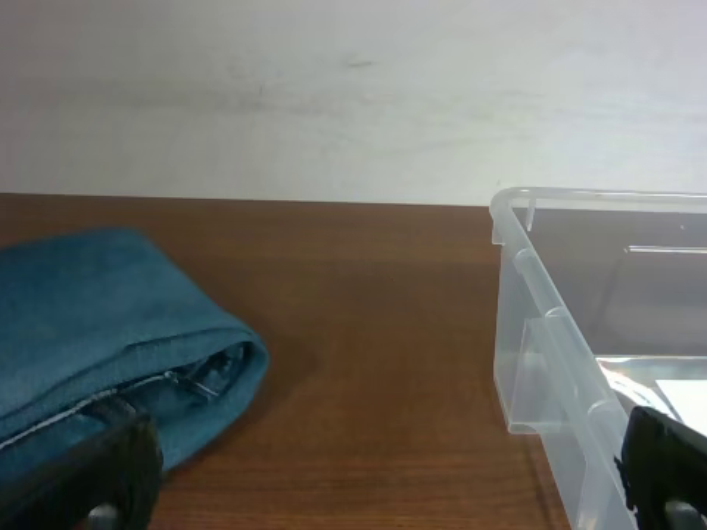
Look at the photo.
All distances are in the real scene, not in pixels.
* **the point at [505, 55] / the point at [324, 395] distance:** 43 cm
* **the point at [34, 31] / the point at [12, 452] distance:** 50 cm
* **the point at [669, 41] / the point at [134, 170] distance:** 66 cm
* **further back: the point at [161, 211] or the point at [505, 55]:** the point at [161, 211]
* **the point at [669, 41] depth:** 51 cm
